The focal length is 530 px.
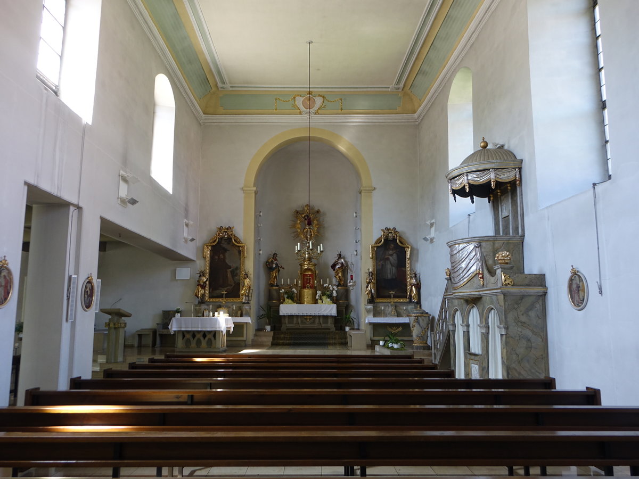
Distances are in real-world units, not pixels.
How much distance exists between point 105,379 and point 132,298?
1004cm

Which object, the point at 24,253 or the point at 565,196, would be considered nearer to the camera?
the point at 565,196

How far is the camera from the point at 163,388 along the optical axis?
16.4 feet

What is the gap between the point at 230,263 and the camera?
589 inches

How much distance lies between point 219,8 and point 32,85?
19.9ft

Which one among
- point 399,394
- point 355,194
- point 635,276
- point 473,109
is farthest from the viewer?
point 355,194

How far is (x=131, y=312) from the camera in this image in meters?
14.5

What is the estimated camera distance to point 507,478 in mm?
2084

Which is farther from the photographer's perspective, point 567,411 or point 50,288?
point 50,288

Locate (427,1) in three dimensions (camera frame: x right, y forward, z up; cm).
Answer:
(224, 1102, 495)

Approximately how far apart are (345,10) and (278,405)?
31.9 feet

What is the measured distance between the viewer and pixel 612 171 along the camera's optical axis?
239 inches

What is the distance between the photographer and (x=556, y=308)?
7.18m

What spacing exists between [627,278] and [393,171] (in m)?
10.2

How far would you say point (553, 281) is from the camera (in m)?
7.34

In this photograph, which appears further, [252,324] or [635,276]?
[252,324]

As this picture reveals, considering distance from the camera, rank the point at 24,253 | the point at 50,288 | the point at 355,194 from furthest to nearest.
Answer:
the point at 355,194, the point at 24,253, the point at 50,288

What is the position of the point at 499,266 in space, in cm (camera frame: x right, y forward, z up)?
(255, 751, -39)

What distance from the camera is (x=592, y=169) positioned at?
7.79 metres

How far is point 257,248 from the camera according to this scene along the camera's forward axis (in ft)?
53.3

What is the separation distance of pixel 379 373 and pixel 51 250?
4.74 metres

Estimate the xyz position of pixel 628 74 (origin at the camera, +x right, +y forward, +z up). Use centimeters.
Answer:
(346, 595, 185)

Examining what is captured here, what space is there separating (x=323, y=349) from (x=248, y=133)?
669 centimetres
